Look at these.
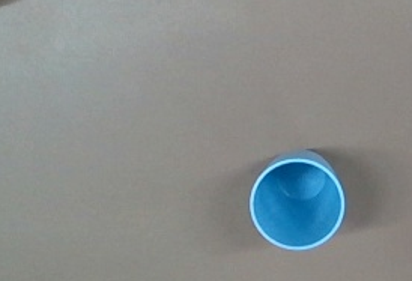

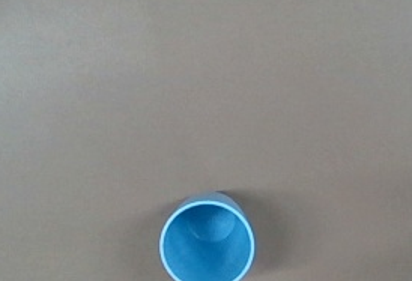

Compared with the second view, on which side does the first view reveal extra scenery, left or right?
Left
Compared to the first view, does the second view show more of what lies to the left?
No
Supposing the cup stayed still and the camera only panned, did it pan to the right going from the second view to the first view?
No
